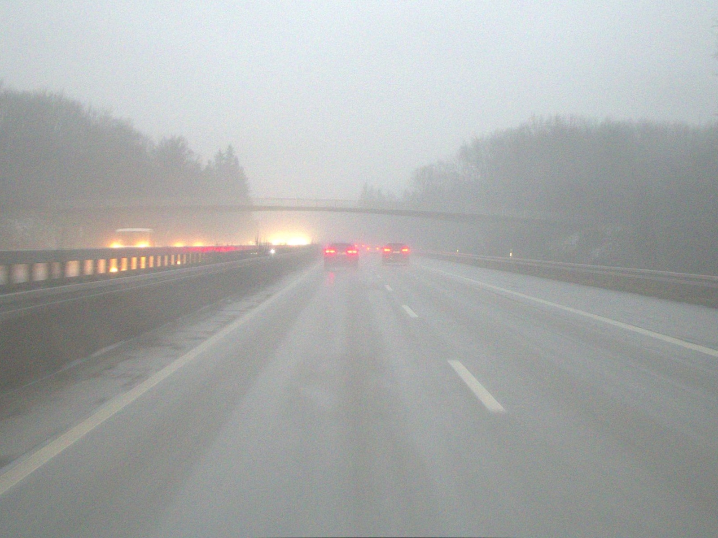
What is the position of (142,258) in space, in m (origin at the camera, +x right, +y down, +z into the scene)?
(-4.30, -0.20, 30.63)

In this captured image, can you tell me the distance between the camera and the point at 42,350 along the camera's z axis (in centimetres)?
1575

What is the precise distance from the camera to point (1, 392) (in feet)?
44.3

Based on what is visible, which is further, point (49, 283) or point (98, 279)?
point (98, 279)

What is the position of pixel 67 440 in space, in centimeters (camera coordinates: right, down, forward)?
(-213, 125, 1128)

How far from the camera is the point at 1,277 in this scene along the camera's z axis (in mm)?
18551

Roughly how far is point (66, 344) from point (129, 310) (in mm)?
6142

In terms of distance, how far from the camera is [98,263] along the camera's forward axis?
82.7ft

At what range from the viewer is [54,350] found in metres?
15.8

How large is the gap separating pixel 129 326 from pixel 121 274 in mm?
6489

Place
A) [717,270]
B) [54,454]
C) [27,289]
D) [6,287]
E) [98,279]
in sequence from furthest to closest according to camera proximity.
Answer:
[717,270], [98,279], [27,289], [6,287], [54,454]

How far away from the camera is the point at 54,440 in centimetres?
1128

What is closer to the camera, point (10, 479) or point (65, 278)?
point (10, 479)

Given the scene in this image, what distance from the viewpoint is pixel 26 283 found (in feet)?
65.9

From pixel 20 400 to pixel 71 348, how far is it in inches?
99.9

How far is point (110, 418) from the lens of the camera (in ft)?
44.2

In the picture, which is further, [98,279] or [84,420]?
[98,279]

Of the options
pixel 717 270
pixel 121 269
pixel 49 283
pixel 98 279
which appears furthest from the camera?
pixel 717 270

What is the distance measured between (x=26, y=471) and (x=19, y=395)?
392cm

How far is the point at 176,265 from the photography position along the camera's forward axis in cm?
3593

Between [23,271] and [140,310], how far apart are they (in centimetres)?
280

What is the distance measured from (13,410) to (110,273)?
13508mm

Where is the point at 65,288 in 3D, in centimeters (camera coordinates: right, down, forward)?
(-435, 29, 2282)
